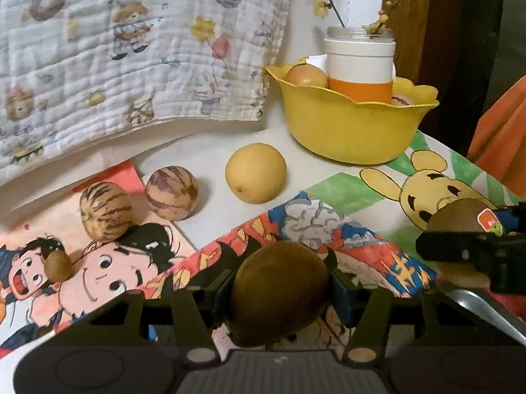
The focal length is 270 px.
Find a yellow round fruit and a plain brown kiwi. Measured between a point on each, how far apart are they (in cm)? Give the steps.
Yellow round fruit: pixel (255, 172), depth ≈ 24.1 cm
Plain brown kiwi: pixel (279, 292), depth ≈ 11.9 cm
Gap in the image plane ≈ 7.3 cm
Depth gap = 24.1 - 11.9 = 12.2 cm
Distance = sqrt(gap in the image plane^2 + depth gap^2) = sqrt(7.3^2 + 12.2^2) = 14.2 cm
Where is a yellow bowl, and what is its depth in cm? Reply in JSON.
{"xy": [357, 130], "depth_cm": 26.8}
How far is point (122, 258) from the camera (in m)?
0.203
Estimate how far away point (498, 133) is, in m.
0.443
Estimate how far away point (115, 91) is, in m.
0.205
